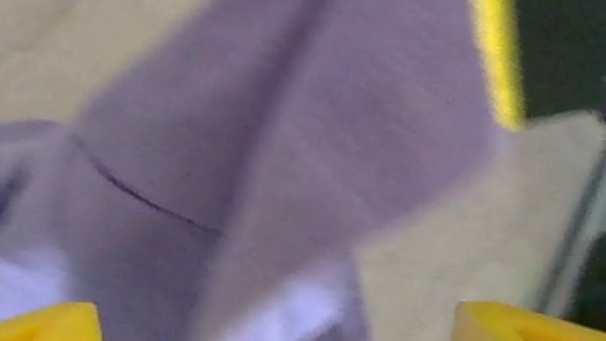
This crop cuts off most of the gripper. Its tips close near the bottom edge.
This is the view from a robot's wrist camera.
Operator: by how far is the cloth seen at (324,54) above or below the gripper axis in the wrist cam image
Answer in a sentence.
Robot: In the eye-in-hand camera, the up/down gap between the gripper's aim and the cloth seen at (324,54) is 3.0 cm up.
Operator: Could you tell me how far to the left or right the cloth seen at (324,54) is from the fingers? Answer in a sentence.
Robot: Measured sideways from the fingers, the position of the cloth seen at (324,54) is 0.8 cm right.
Operator: After going 1 cm forward, am I still short of the cloth seen at (324,54)? (Y/N)
Robot: Y.
